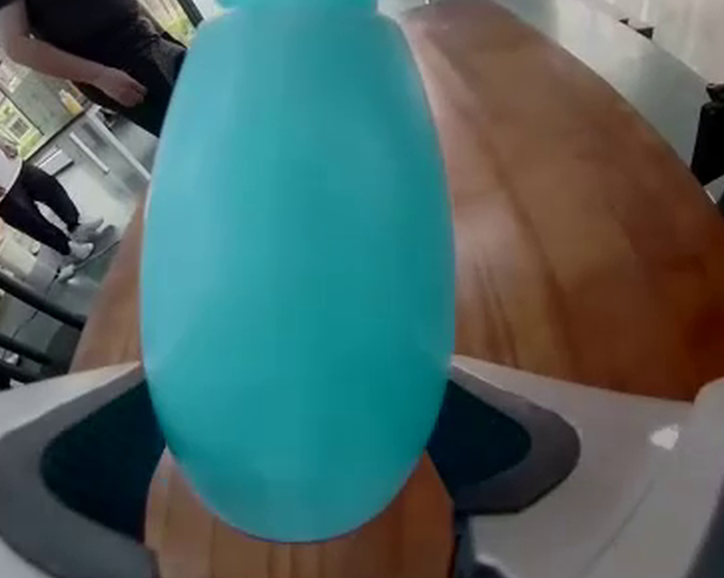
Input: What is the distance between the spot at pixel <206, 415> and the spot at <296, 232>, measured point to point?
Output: 3.9 cm
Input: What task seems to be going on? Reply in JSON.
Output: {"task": "gripping a smooth teal object over a wooden surface"}
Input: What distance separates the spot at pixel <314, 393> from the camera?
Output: 5.1 cm
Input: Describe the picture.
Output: A smooth teal object sits between the jaws of a gripper above a brown wooden surface, with people standing in the background.
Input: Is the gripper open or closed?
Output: The gripper is partly open, with its jaws on either side of an object.
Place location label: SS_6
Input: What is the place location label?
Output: SS_6
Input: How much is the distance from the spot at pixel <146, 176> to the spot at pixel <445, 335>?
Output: 231.6 cm
